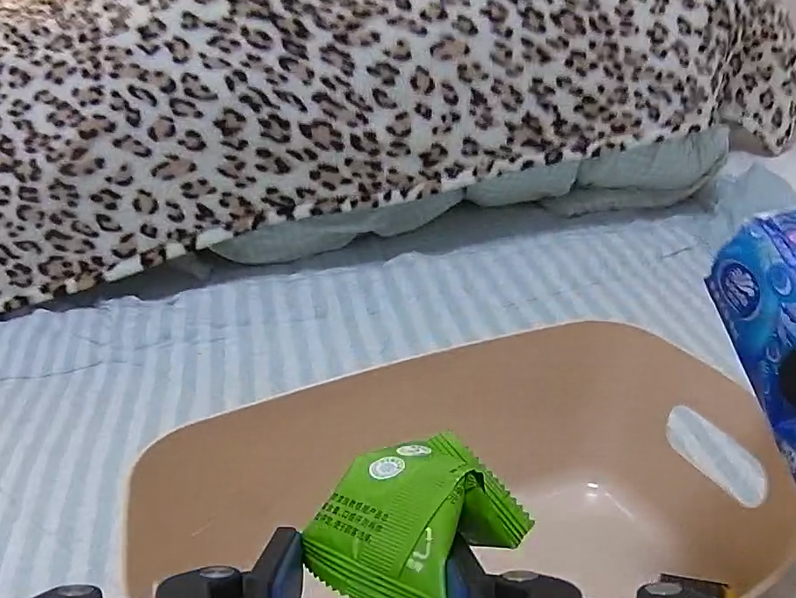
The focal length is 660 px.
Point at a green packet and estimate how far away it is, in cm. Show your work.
Location: (381, 534)
Edges: (347, 595), (478, 459)
Size in pixels = sqrt((478 - 347)^2 + (595 - 459)^2) = 189 px
Real size: about 4.2 cm
Distance from the camera = focal length * real size / size in pixels = 660 * 4.2 / 189 = 14.7 cm
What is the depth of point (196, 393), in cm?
51.4
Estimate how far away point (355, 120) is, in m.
0.606
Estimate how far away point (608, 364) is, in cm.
37.3
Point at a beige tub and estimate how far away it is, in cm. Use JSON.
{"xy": [568, 411], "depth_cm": 39.0}
